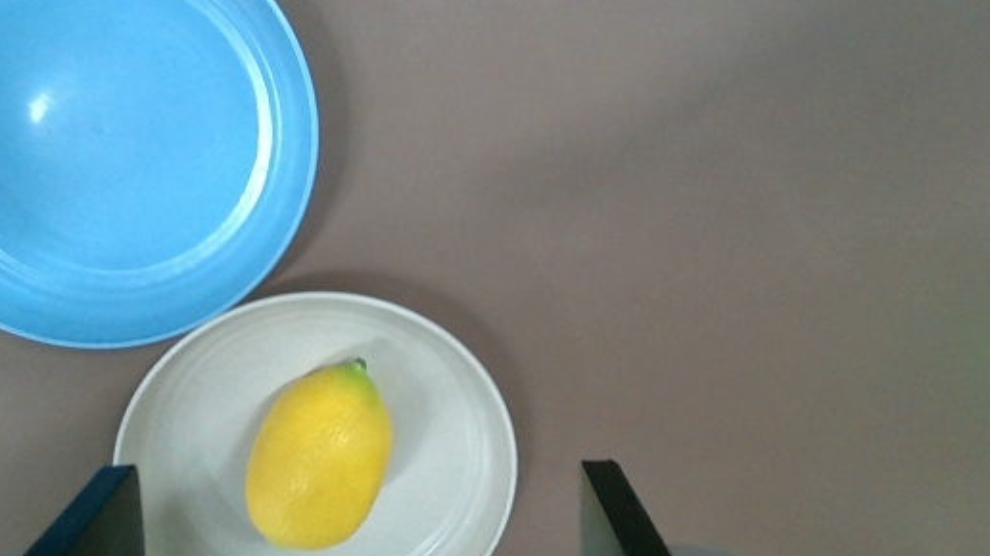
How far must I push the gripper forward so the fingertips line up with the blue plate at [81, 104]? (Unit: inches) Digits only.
6.8

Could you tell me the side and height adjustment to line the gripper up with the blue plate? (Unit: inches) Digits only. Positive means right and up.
-5.2, +3.3

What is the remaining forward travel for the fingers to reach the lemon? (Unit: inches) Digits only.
5.6

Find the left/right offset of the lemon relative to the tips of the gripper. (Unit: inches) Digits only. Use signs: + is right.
-1.0

